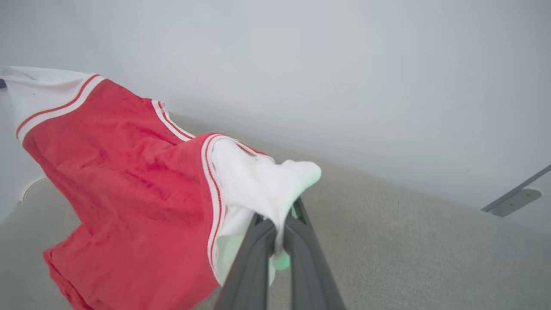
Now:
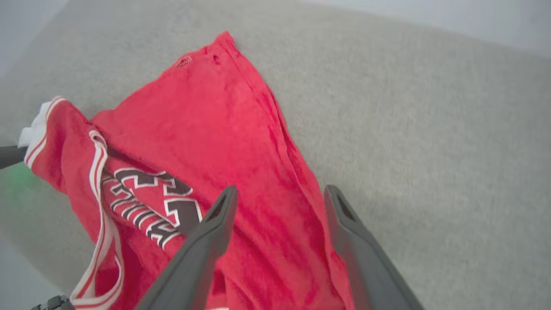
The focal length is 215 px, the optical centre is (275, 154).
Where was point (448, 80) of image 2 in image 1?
[382, 234]
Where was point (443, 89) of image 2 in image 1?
[378, 242]
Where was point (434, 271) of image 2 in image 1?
out of view
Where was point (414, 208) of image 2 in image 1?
out of view
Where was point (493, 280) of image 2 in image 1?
out of view
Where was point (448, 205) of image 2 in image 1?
out of view
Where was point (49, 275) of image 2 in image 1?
out of view
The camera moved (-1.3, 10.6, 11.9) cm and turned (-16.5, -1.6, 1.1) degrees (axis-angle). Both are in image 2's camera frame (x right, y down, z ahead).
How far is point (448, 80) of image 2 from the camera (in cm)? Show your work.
In image 1: (382, 234)
Lens distortion: small
With the camera's turn undone = (382, 234) rotated by (16.5, 1.6, -1.1) degrees = (384, 167)
Parallax in y = 167 - 80 = 87 px
Pixels from centre = 167 - 154 = 13 px
Depth = (focal length × move down - pixels from centre × move ahead) / parallax = (215 × 10.6 - 13 × 11.9) / 87 = (2279 - 154.7) / 87 = 2124.3 / 87 = 24.4 cm
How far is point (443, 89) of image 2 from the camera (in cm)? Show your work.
In image 1: (378, 242)
Lens distortion: small
With the camera's turn undone = (378, 242) rotated by (16.5, 1.6, -1.1) degrees = (379, 174)
Parallax in y = 174 - 89 = 85 px
Pixels from centre = 174 - 154 = 20 px
Depth = (focal length × move down - pixels from centre × move ahead) / parallax = (215 × 10.6 - 20 × 11.9) / 85 = (2279 - 238) / 85 = 2041 / 85 = 24.0 cm
